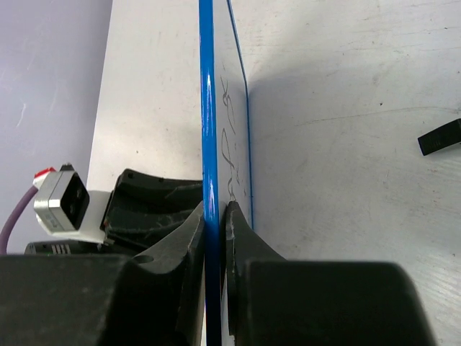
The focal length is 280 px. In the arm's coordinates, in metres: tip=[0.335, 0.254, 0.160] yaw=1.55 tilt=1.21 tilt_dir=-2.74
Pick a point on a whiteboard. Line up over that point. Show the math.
Whiteboard: at (215, 32)
Where the gripper would land: (342, 211)
Error right in the picture ≈ 0.024 m, after correcting for the viewing angle (in raw pixels, the point is left of the landing spot)
Error up in the picture ≈ 0.078 m
Picture right, in the arm's axes = (cos(yaw), sin(yaw)) = (cos(1.55), sin(1.55)) = (0.021, 1.000)
Picture up, in the arm's axes = (-sin(yaw), cos(yaw)) = (-1.000, 0.021)
Move = error right × picture right + error up × picture up = 0.024 × (0.021, 1.000) + 0.078 × (-1.000, 0.021) = (-0.077, 0.026) m
New position = tip + move = (0.335, 0.254) + (-0.077, 0.026) = (0.258, 0.280) m
Length of the move = √((-0.077)² + 0.026²) = 0.081 m
Lined up before the move (within 0.02 m)? 0.081 ≥ 0.02, so no
